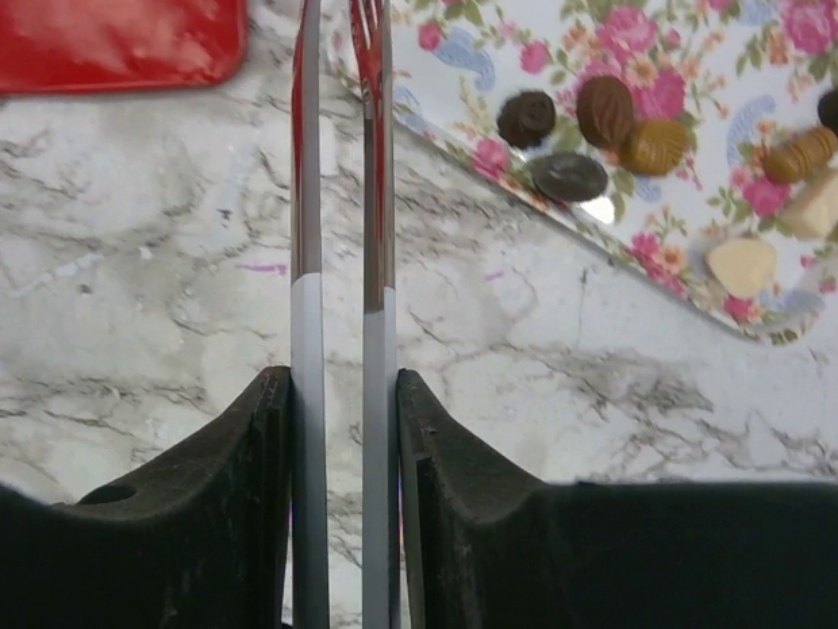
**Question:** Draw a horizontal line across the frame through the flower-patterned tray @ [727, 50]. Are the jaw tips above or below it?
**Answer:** below

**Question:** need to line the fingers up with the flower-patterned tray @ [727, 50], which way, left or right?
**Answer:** right

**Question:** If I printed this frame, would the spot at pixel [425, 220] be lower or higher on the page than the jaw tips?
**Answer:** higher

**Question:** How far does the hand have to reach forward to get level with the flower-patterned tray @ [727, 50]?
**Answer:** 21.2 cm

